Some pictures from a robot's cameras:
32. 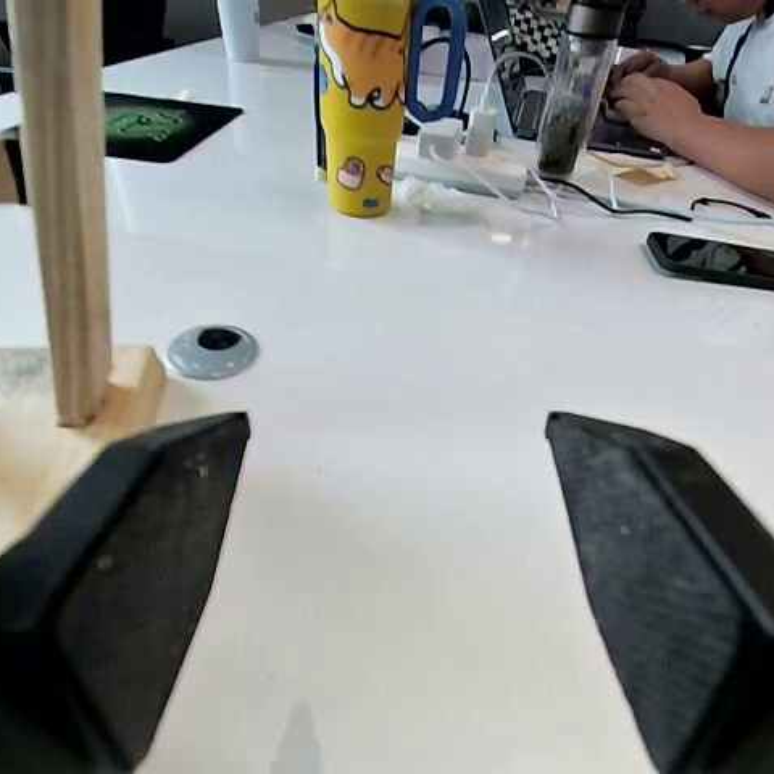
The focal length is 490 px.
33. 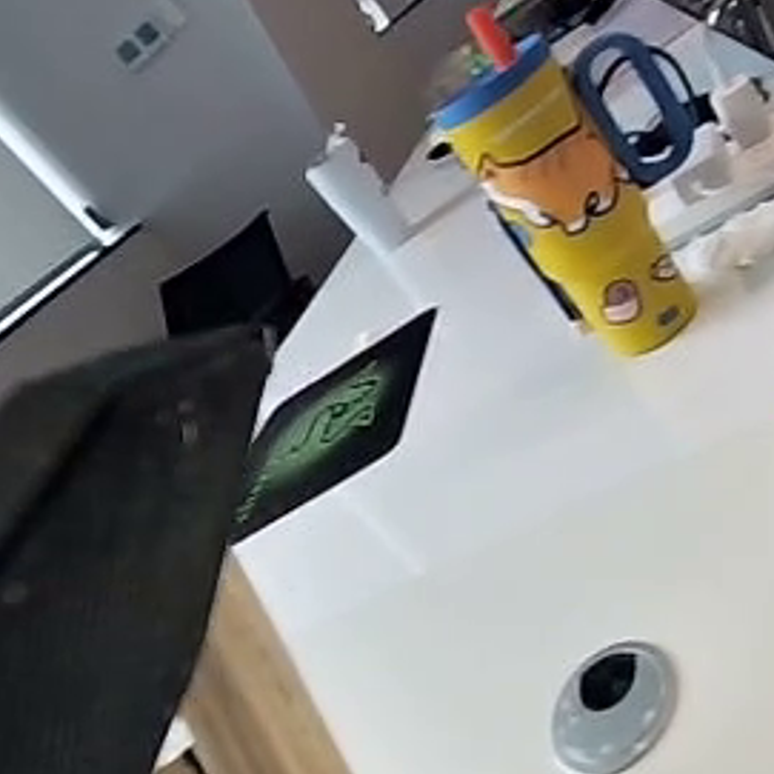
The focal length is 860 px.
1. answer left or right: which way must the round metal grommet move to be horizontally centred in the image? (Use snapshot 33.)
left
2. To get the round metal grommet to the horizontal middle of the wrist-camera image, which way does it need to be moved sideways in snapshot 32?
right
